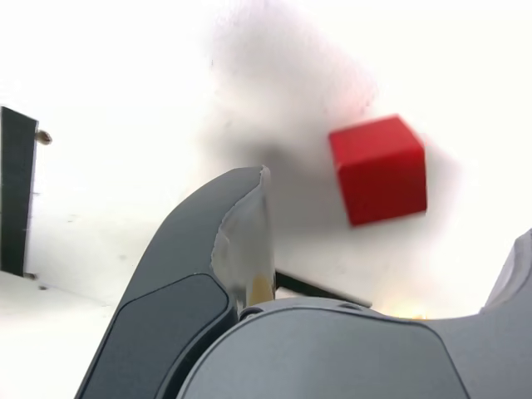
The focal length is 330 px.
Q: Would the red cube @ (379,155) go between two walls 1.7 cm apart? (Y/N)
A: N
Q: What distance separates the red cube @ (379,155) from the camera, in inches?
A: 5.8
